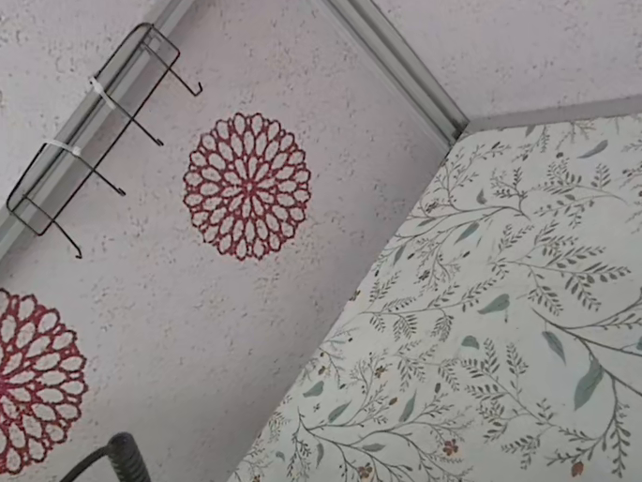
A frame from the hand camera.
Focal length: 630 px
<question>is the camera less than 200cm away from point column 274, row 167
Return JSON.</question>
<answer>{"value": true}</answer>
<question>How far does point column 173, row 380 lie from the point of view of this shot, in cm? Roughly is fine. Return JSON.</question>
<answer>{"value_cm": 77}</answer>
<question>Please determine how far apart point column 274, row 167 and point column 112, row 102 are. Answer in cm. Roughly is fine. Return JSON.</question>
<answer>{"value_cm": 22}</answer>
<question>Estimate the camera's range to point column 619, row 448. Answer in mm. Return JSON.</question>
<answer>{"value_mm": 431}</answer>
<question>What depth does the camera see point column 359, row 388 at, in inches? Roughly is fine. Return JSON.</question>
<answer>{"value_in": 26}</answer>
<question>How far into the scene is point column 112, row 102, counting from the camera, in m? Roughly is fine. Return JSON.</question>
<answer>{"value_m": 0.68}</answer>
